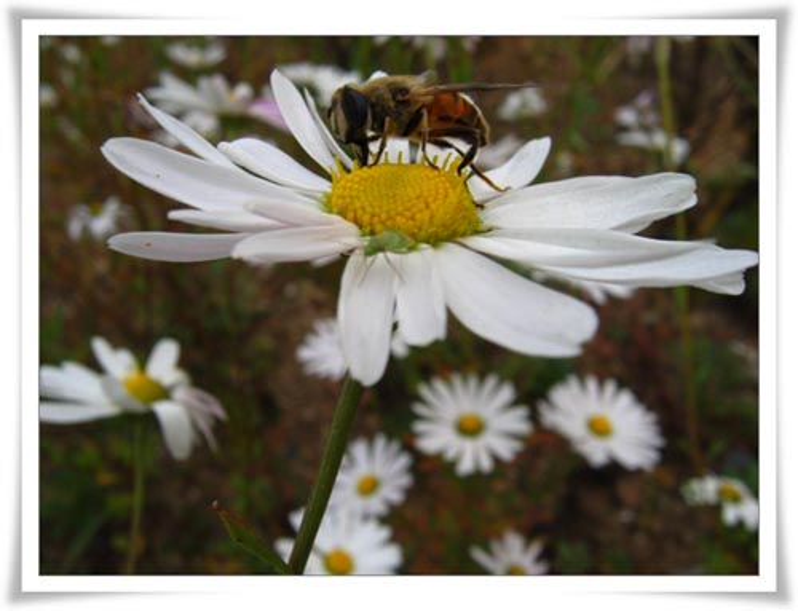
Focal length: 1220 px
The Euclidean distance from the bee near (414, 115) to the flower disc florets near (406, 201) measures 1.3 centimetres.
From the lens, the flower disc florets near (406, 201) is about 9.2 centimetres away.
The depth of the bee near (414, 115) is 10.2 centimetres.
